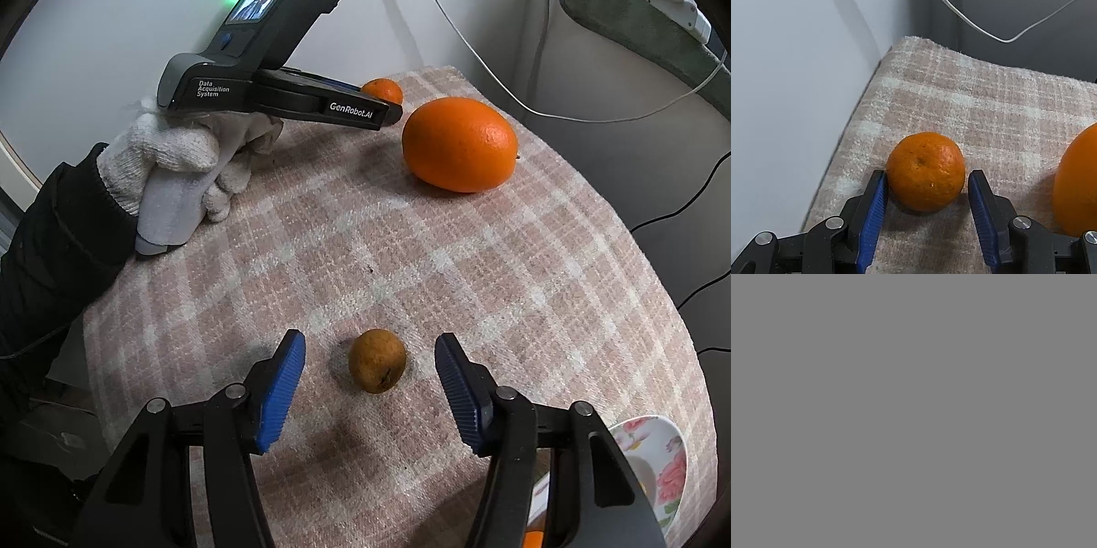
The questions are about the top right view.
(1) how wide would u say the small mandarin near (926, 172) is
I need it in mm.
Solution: Something like 37 mm.
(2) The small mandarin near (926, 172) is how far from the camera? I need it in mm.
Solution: Estimated at 105 mm.
